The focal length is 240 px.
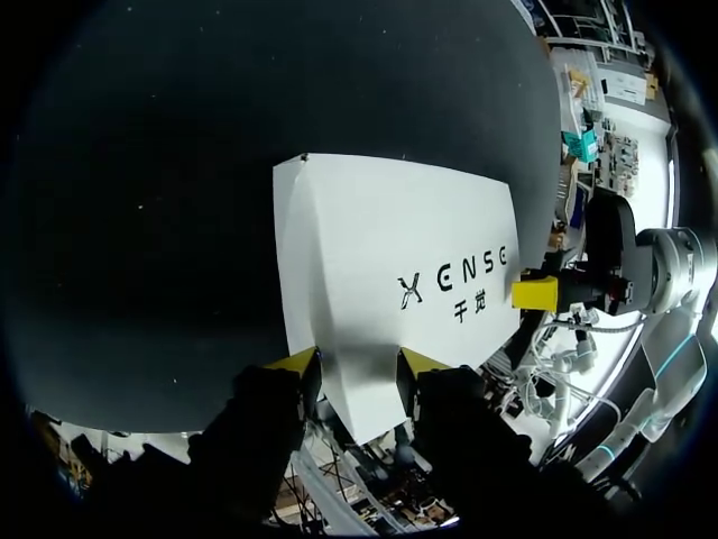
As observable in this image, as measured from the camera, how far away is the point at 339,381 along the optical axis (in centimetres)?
10.3

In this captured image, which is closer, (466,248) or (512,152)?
(466,248)

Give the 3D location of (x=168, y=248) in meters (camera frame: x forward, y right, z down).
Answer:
(0.095, -0.101, -0.008)

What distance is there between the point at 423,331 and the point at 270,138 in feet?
0.446

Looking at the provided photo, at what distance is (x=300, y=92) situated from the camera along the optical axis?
0.104 meters

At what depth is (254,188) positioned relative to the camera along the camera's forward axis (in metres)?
0.112

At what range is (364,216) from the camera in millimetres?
103

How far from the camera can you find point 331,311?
9.8 cm

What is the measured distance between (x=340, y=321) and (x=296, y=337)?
0.049m

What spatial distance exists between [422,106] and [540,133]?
342mm

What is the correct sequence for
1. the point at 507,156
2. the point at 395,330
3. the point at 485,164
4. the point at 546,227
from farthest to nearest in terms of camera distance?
1. the point at 546,227
2. the point at 507,156
3. the point at 485,164
4. the point at 395,330

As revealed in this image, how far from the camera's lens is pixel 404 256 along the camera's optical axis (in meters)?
0.117

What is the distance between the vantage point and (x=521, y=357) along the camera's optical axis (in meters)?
1.030

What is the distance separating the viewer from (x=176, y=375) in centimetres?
11.2

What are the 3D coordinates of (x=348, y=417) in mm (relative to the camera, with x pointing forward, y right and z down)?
(108, -7, 82)

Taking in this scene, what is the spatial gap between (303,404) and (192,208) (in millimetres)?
106

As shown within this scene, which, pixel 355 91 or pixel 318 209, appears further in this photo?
pixel 355 91

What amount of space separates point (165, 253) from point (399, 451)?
2364 mm

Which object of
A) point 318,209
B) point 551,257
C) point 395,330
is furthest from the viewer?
point 551,257

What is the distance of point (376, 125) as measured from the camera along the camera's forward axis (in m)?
0.137

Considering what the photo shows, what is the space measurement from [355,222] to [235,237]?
0.220 ft

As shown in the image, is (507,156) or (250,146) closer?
(250,146)

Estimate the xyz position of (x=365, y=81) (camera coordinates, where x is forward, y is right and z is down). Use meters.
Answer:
(0.120, 0.003, -0.118)
